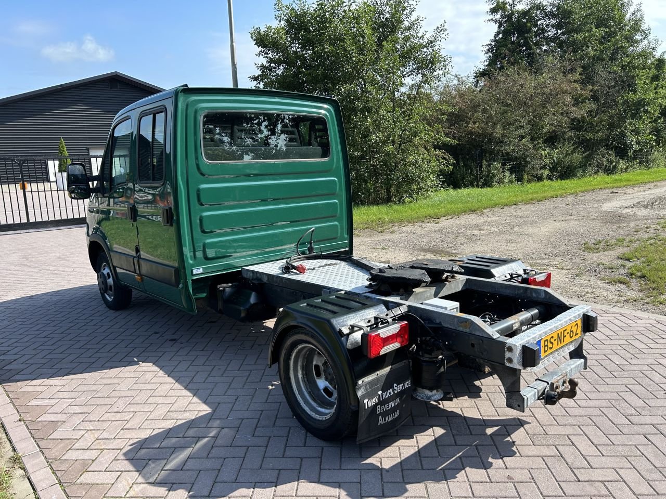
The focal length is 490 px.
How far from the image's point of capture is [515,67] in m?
24.8

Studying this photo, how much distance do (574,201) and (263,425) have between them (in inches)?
568

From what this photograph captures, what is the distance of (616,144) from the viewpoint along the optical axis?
2658cm

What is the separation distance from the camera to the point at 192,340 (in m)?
5.48

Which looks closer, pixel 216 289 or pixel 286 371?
pixel 286 371

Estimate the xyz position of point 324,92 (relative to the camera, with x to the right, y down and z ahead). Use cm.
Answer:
(-28, -506, 1594)

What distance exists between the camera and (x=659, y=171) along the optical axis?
925 inches

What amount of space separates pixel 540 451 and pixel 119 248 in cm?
487

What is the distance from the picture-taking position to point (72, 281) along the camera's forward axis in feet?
28.3

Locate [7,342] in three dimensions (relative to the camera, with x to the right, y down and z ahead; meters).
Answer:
(-3.74, 1.07, 5.68)

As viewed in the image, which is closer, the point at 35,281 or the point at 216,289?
the point at 216,289

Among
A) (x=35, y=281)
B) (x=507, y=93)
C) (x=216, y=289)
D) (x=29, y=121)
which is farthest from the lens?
(x=29, y=121)

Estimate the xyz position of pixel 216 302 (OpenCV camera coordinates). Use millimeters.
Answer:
(-1147, 524, 4852)

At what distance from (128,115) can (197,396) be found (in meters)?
3.15

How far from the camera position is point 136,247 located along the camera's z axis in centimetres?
539

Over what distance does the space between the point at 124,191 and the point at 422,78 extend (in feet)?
45.1

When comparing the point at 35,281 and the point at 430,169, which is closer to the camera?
the point at 35,281

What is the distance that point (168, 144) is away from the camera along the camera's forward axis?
445 cm

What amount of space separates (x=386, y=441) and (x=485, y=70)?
32.1m

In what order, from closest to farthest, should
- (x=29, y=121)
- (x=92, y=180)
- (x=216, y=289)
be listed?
(x=216, y=289)
(x=92, y=180)
(x=29, y=121)

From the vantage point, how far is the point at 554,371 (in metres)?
3.16

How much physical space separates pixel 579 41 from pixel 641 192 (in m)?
17.5

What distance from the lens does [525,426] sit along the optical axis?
3.47 meters
